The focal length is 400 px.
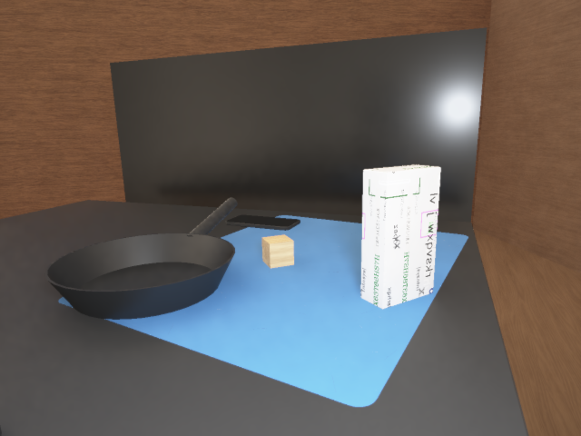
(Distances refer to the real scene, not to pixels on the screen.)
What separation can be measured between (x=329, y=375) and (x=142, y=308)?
0.754 feet

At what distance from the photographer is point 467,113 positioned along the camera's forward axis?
988 millimetres

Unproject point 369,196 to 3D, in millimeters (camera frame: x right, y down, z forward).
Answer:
(92, -25, 468)

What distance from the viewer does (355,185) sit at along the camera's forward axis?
1125mm

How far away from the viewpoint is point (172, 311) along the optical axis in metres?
0.479

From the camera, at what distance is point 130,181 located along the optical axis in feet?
4.588

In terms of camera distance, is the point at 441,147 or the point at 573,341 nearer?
the point at 441,147

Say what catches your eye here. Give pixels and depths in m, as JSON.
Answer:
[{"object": "phone", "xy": [263, 222], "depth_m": 0.884}, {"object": "pan", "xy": [144, 271], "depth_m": 0.609}, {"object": "box", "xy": [398, 233], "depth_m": 0.466}, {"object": "block", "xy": [278, 251], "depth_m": 0.619}]

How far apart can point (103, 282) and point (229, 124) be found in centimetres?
75.4

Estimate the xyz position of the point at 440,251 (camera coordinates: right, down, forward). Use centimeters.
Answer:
(25.6, 5.6, 68.6)

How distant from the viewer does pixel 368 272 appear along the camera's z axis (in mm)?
489

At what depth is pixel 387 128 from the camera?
1062 mm

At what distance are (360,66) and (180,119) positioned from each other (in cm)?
58.4

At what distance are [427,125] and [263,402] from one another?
884 mm

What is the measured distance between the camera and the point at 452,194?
3.415ft

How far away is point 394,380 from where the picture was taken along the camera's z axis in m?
0.345

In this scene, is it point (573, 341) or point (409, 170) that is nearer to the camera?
point (409, 170)

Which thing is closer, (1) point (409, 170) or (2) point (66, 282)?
(1) point (409, 170)
